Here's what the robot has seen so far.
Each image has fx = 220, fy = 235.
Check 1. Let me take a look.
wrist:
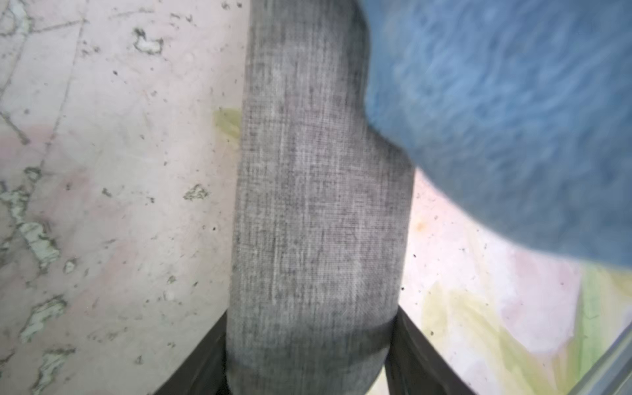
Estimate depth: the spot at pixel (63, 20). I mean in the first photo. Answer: Roughly 90 millimetres from the viewpoint.
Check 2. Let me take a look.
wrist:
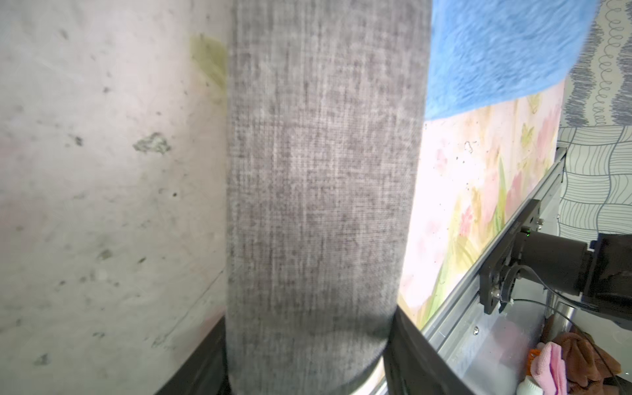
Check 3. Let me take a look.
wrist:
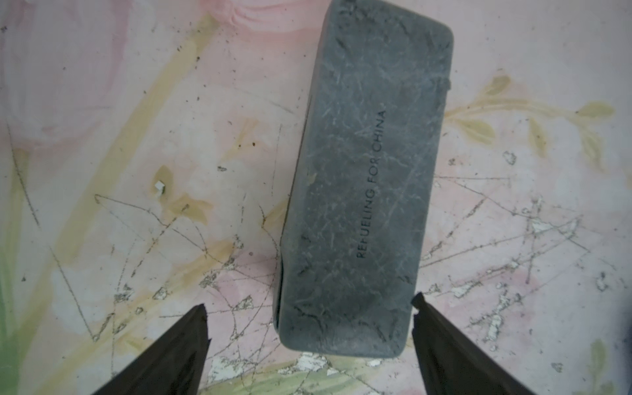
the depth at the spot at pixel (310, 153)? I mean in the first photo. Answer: The depth is 61 millimetres.
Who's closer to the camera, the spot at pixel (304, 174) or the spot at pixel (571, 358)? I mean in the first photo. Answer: I'd say the spot at pixel (304, 174).
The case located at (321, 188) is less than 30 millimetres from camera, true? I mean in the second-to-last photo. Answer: No
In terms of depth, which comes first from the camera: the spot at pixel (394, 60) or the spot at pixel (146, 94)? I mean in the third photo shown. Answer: I'd say the spot at pixel (394, 60).
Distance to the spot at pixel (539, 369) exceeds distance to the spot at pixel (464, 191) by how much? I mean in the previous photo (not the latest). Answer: 265 millimetres behind.
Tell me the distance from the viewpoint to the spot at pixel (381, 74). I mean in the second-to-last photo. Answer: Approximately 56 millimetres.
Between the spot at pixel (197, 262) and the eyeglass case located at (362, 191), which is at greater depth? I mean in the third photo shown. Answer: It's the spot at pixel (197, 262).
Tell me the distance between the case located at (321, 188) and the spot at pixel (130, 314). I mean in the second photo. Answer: Just about 77 millimetres.
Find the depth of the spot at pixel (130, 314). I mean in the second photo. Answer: Around 75 millimetres.
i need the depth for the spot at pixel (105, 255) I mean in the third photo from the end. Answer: Around 89 millimetres.
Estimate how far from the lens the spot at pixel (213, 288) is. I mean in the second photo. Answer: 90 millimetres.
